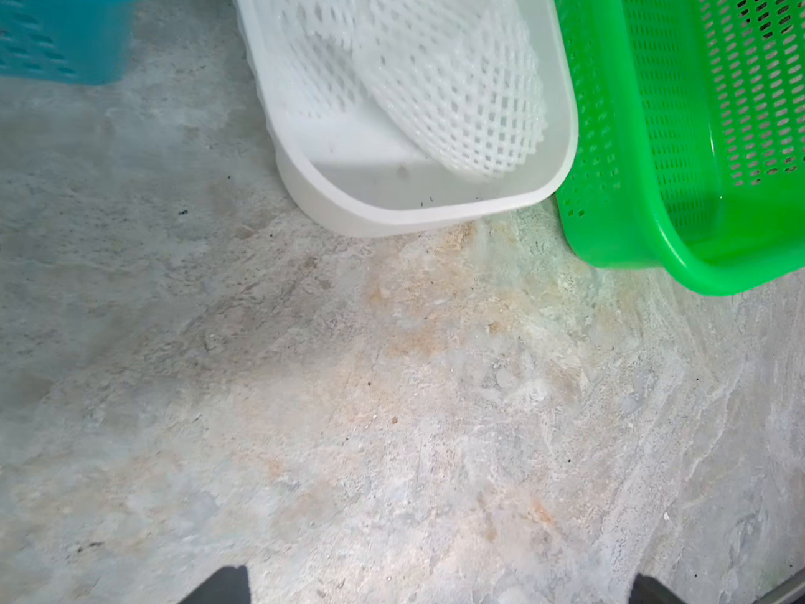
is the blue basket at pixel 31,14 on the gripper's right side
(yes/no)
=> no
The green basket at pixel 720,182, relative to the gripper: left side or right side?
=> right
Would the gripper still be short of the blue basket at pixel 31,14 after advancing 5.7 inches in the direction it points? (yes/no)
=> no
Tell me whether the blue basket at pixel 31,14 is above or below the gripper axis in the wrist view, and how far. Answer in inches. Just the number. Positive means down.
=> -4.5
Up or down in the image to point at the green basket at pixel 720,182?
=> up
